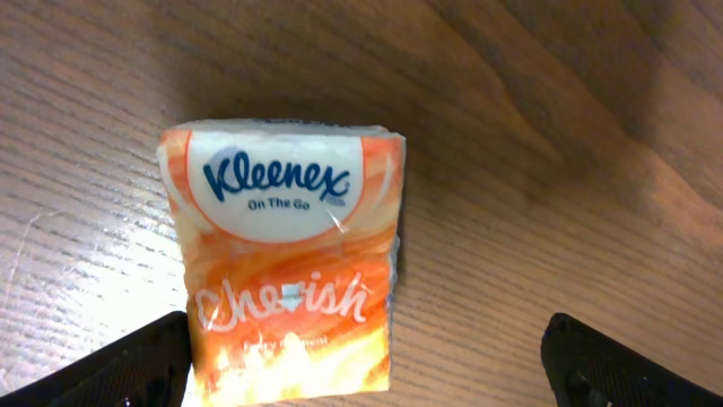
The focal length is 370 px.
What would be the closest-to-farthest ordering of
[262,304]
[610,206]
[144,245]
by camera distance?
[262,304]
[144,245]
[610,206]

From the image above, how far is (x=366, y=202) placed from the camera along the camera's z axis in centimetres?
7.9

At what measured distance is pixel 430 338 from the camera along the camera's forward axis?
133 millimetres

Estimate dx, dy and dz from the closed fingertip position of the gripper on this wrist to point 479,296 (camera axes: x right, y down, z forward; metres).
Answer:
(0.042, -0.001, 0.036)

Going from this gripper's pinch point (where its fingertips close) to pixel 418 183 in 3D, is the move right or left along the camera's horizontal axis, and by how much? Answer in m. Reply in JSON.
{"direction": "right", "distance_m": 0.018}

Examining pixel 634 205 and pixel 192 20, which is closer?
pixel 192 20

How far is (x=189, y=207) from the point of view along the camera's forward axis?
2.89 inches

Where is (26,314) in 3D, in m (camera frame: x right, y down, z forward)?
(-0.098, 0.032, 0.105)

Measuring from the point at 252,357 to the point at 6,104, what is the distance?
0.086 meters

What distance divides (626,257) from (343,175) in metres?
0.123

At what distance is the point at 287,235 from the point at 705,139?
0.149 metres

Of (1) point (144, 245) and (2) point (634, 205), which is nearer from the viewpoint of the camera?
(1) point (144, 245)

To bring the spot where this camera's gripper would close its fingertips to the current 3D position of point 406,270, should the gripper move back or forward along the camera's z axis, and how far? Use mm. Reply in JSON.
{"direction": "forward", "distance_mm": 27}

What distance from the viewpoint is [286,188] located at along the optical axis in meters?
0.074

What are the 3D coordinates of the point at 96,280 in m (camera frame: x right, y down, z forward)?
(-0.078, 0.022, 0.106)

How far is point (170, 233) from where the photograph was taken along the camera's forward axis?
0.105 meters

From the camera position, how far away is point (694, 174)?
13.2 centimetres

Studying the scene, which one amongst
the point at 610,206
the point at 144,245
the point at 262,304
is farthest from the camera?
the point at 610,206

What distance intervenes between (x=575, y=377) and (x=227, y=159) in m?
0.088

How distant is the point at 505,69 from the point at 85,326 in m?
0.147

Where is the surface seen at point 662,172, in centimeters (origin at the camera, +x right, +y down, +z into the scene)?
(10.6, -1.1, 12.9)

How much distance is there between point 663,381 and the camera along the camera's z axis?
6.1cm

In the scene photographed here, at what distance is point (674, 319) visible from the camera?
152mm

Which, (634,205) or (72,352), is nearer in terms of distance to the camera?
(72,352)

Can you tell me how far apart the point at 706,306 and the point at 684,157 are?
0.235 feet

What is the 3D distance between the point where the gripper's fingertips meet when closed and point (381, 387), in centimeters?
1.5

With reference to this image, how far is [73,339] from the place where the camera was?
0.360 ft
